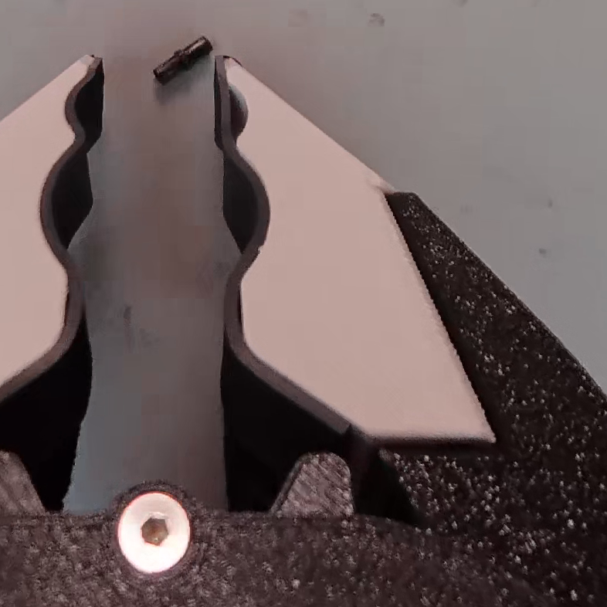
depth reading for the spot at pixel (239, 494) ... 0.161 meters
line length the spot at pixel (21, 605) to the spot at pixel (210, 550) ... 0.015 meters
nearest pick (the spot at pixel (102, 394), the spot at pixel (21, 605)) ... the spot at pixel (21, 605)
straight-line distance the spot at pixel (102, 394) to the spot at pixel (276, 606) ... 0.106 meters
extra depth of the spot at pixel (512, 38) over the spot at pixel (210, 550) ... 0.114 meters
